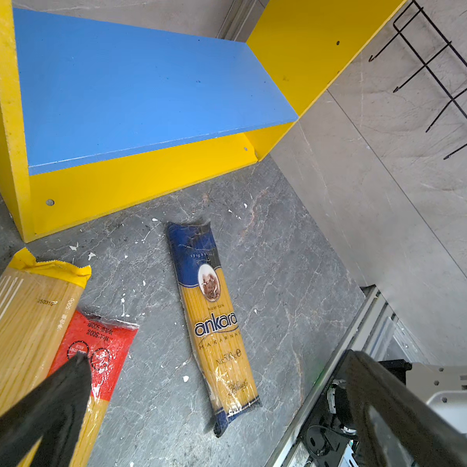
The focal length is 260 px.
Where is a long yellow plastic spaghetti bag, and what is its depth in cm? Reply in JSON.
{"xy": [219, 352], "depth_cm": 36.1}
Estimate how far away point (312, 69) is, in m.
0.501
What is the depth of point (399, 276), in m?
0.627
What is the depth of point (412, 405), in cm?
6.7
